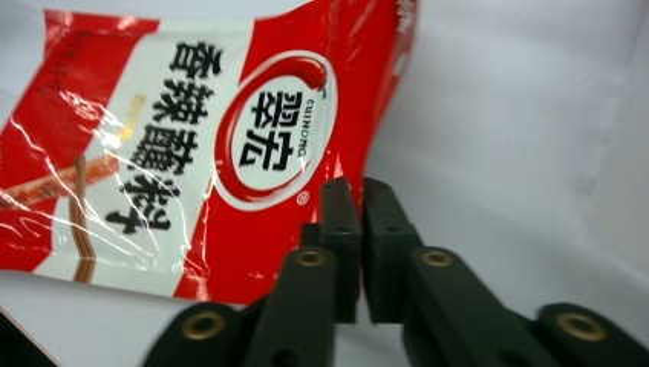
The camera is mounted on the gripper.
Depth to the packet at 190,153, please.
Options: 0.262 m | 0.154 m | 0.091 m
0.154 m
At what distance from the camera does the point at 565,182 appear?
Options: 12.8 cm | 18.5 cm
12.8 cm
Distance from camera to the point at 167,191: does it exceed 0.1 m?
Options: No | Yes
Yes
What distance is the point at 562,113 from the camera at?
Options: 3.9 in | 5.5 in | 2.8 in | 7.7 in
5.5 in
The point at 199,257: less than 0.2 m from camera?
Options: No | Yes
Yes
